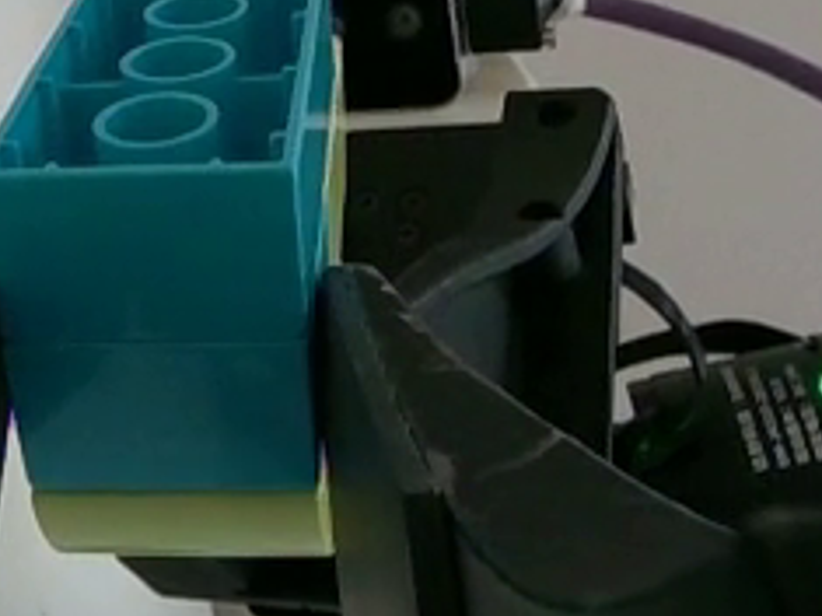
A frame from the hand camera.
**Before I go further, how long is the small teal-blue brick near x=117, y=418, in m?**
It's 0.03 meters long.

